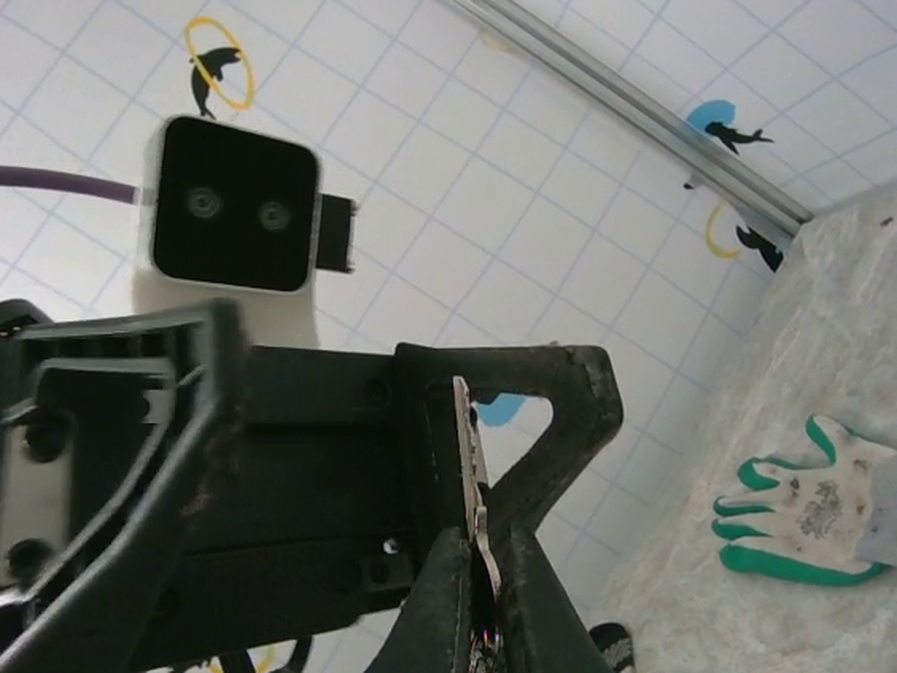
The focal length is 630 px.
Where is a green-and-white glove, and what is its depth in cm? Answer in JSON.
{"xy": [858, 516], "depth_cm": 39.2}
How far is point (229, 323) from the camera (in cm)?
7.8
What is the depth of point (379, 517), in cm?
15.7
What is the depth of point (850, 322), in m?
0.54
